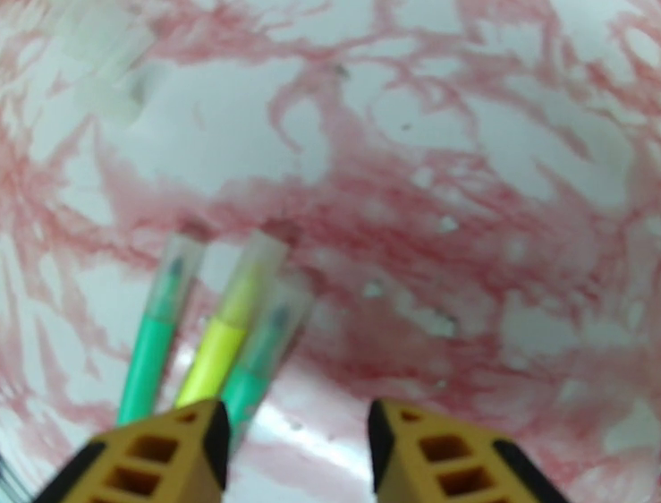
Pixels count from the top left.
**In terms of distance from the camera, does pixel (354, 383) exceed pixel (15, 67)? Yes or no?**
No.

**Would you say pixel (336, 354) sits under 9 cm away from the camera? Yes or no?**
No.

**Distance of pixel (148, 251) from the lens? Round it.**
15 cm.

